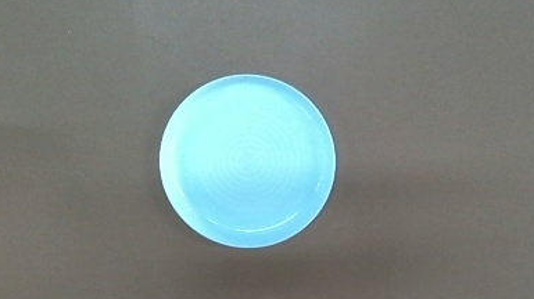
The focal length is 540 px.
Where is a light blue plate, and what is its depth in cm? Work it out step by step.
Location: (247, 152)
Edge pixels: (160, 161), (334, 161)
Size in pixels = 334 - 160 = 174 px
Actual size: about 18.5 cm
Depth = focal length * actual size / size in pixels = 540 * 18.5 / 174 = 57.4 cm
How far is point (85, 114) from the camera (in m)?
0.57
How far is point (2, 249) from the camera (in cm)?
60.1
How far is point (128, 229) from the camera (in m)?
0.60
